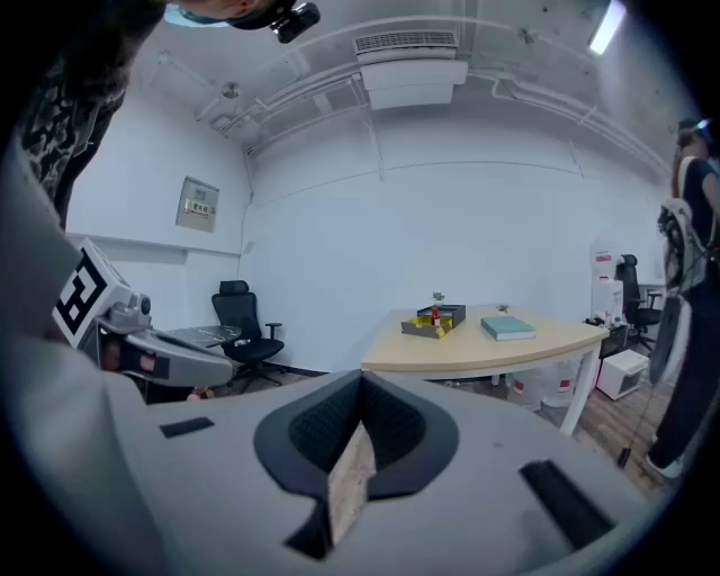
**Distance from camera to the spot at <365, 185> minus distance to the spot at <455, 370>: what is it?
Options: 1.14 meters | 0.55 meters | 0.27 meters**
1.14 meters

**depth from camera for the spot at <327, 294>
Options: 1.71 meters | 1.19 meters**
1.71 meters

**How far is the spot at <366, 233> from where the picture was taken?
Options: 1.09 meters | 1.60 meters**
1.60 meters

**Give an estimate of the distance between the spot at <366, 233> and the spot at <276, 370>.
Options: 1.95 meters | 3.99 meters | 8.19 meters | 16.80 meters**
1.95 meters

